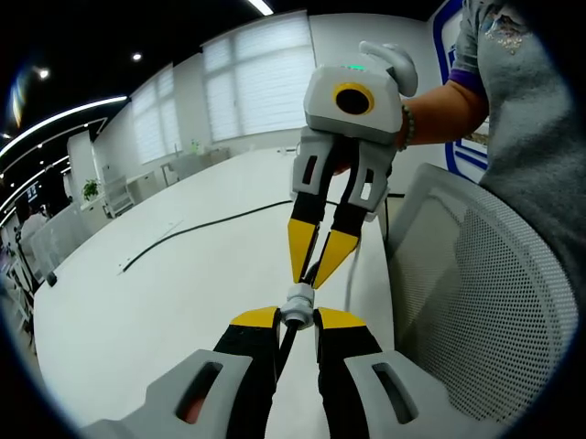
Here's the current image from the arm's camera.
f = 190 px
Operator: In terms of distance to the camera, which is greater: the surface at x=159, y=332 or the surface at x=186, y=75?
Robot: The surface at x=186, y=75.
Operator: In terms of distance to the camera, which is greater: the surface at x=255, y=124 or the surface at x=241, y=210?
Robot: The surface at x=255, y=124.
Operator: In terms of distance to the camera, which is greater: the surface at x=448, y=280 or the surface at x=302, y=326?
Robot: The surface at x=448, y=280.
